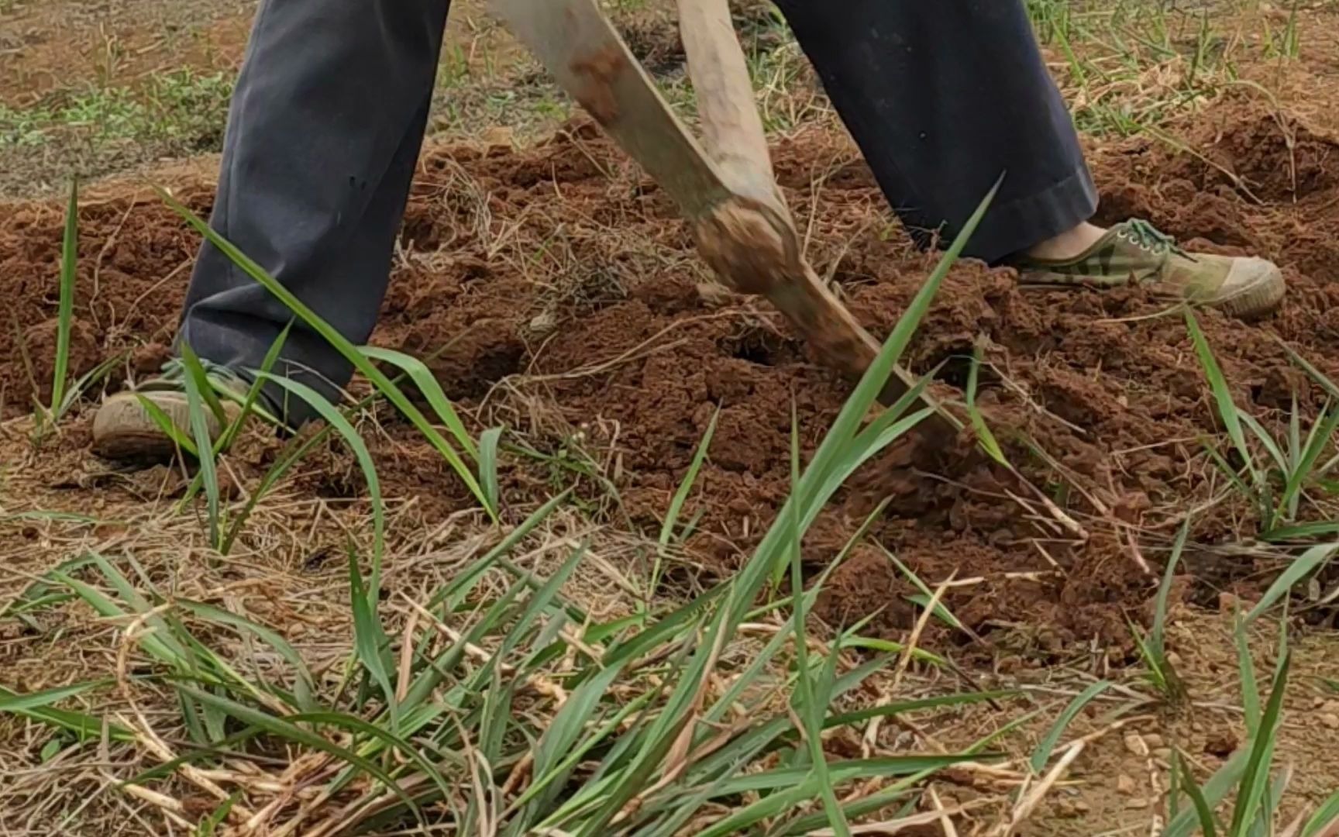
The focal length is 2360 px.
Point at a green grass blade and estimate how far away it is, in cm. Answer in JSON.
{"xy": [807, 687], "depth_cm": 146.7}
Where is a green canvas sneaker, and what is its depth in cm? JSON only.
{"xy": [1164, 270], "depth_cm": 232.2}
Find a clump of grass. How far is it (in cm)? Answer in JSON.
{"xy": [1158, 631], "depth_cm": 169.8}
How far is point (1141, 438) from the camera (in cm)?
201.4
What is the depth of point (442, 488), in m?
2.00
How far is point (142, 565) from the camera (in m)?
1.84
